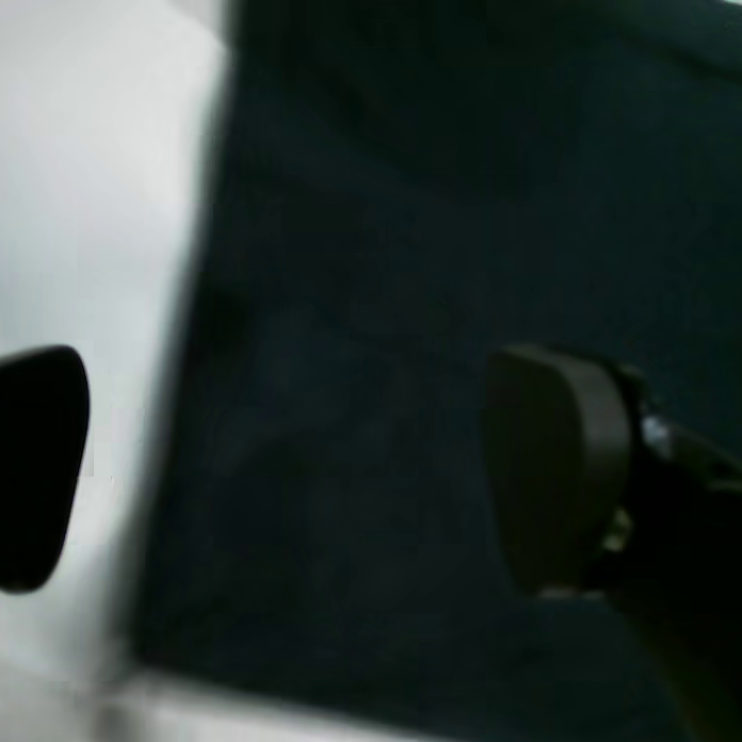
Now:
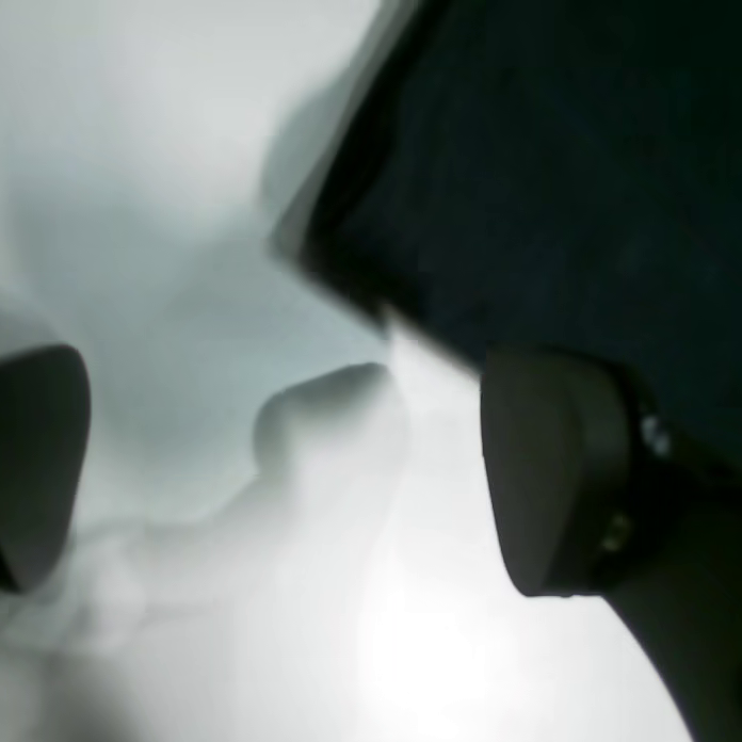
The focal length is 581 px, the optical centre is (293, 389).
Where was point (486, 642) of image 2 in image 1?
out of view
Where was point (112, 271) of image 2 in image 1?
[33, 675]
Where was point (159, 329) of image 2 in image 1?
[71, 707]
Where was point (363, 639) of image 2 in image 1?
out of view
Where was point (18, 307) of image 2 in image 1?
out of view
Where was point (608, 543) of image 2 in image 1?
on the gripper
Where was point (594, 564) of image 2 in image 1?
on the gripper
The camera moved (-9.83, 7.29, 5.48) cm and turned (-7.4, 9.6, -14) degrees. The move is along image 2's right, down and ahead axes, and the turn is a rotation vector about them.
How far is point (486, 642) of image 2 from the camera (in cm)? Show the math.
In image 1: out of view, so can't triangulate
Depth ≈ 16.2 cm
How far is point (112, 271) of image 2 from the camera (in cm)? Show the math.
In image 1: (33, 675)
Lens distortion: small
With the camera's turn undone = (33, 675) rotated by (7.4, -9.6, 14) degrees = (-136, 526)
Shift in y = 526 − 271 = 255 px
Pixels from centre = 526 − 389 = 137 px
Depth = (focal length × move down − pixels from centre × move ahead) ÷ shift = (581 × 7.29 − 137 × 5.48) ÷ 255 = (4235.49 − 750.76) ÷ 255 = 3484.73 ÷ 255 = 13.7 cm
